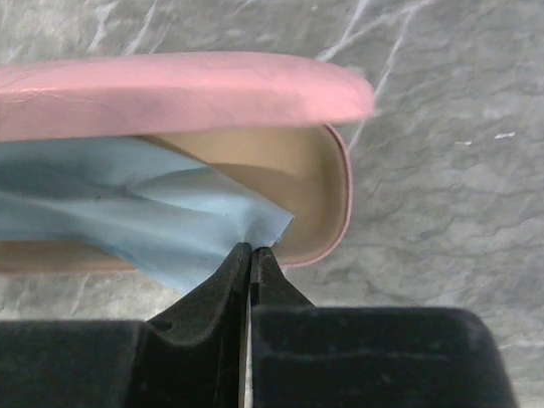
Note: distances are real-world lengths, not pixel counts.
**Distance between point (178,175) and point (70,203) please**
45 millimetres

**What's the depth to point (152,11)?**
160 millimetres

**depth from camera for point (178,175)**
159 millimetres

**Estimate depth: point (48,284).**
178 millimetres

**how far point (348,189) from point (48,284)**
141 millimetres

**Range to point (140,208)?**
158 millimetres

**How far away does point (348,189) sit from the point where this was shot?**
166 millimetres

